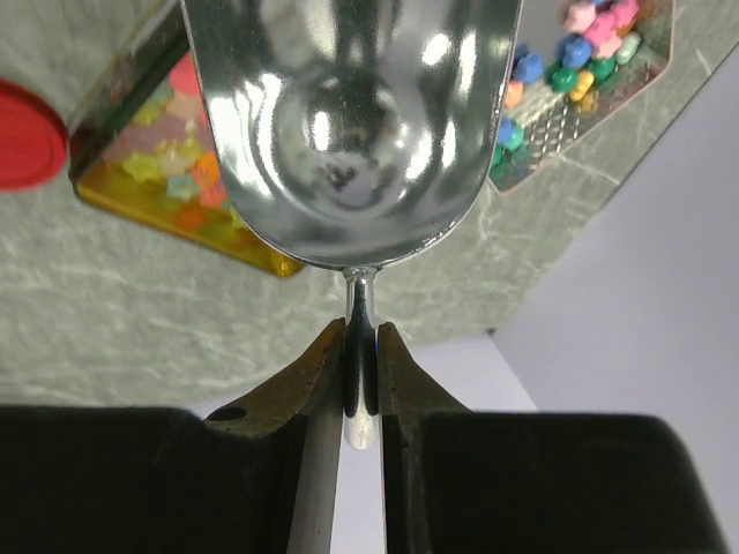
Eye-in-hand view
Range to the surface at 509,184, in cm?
41cm
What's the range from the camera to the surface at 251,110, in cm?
10cm
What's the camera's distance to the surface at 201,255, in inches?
15in
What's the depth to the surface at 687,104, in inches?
21in
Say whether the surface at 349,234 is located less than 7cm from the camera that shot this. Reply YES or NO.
NO
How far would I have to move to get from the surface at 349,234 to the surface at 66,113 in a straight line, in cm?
23cm
